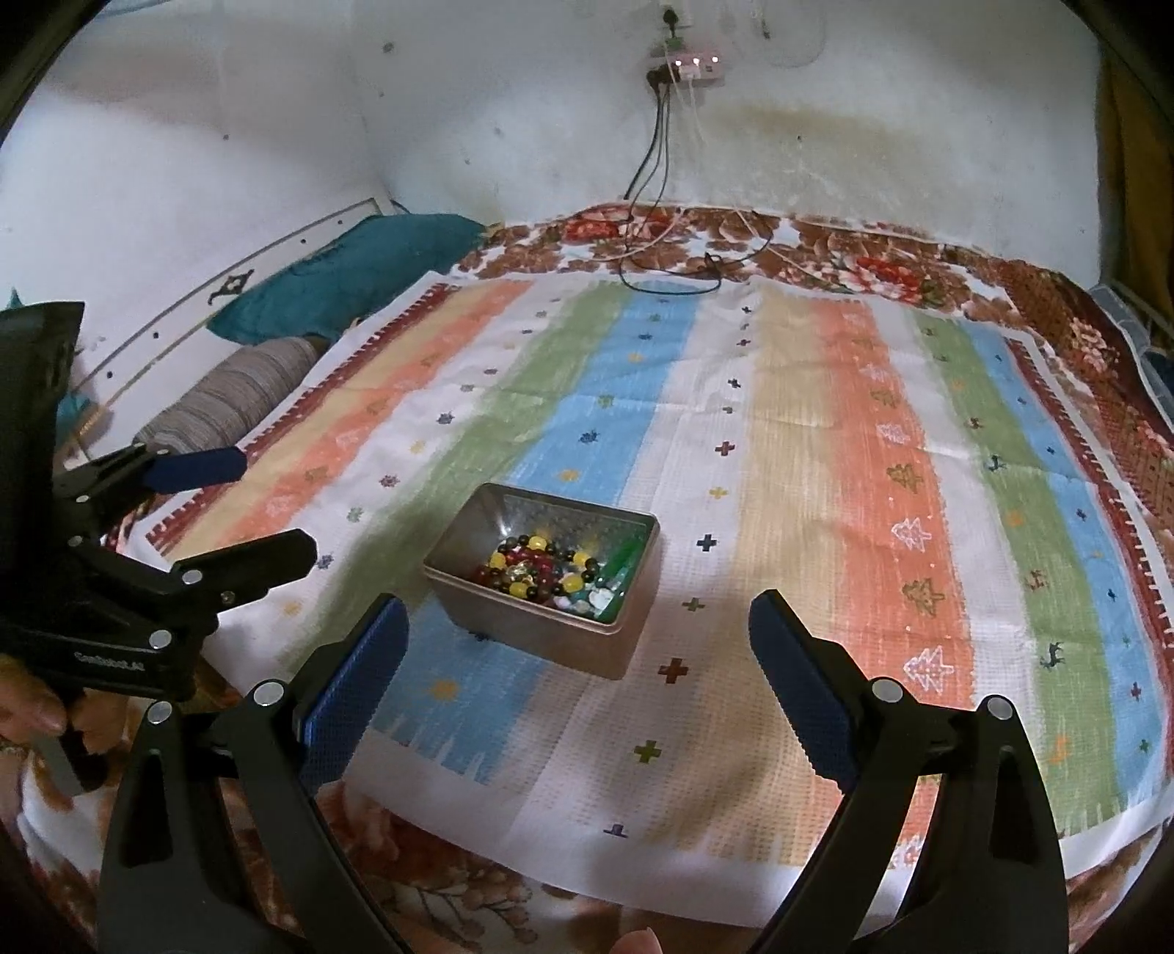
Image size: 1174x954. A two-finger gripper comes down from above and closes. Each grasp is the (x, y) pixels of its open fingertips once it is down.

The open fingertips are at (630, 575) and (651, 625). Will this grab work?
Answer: No

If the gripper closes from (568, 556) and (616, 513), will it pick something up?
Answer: Yes

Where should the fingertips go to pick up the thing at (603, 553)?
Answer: [[474, 649], [514, 588]]

